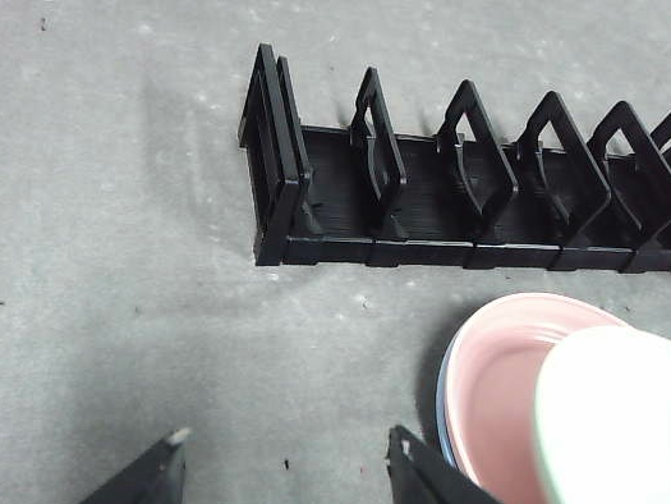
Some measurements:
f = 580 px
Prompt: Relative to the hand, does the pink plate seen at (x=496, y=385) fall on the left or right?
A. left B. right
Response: B.

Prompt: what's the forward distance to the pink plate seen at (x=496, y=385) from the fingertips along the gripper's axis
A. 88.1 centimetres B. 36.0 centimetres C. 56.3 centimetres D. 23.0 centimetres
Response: D.

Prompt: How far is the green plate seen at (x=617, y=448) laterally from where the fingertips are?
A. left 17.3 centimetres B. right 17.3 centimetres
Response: B.

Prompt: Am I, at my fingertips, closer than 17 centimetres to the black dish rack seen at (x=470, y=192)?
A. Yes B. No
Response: B.

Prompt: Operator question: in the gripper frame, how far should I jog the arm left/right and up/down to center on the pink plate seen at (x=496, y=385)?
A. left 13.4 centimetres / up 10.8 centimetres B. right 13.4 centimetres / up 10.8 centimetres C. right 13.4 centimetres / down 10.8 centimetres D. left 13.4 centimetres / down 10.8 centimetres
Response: C.

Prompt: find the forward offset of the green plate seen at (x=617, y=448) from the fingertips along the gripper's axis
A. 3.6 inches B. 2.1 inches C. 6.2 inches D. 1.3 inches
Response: C.

